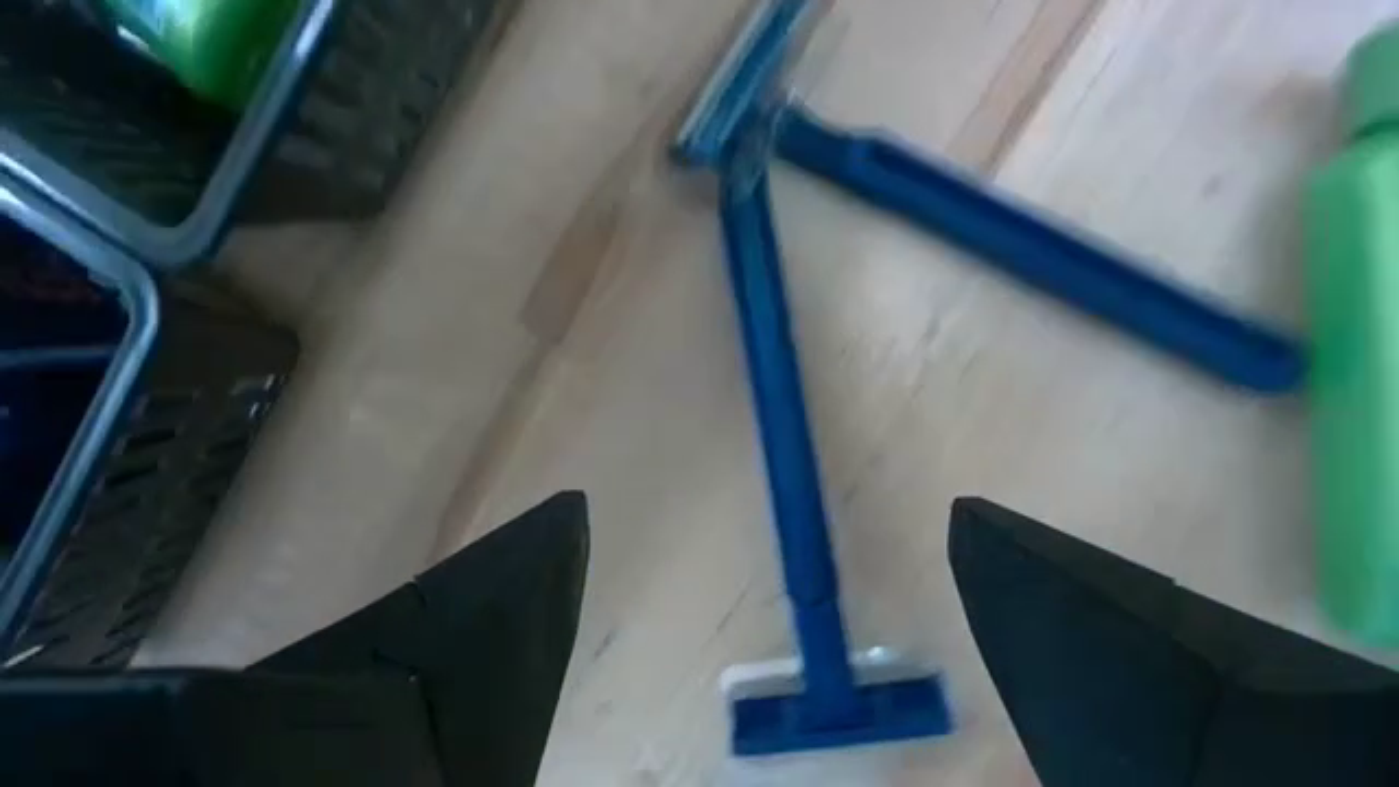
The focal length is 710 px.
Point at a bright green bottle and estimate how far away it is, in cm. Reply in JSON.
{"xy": [1352, 200], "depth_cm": 11.1}
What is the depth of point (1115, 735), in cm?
7.0
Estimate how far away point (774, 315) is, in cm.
13.6
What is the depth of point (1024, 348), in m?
0.14
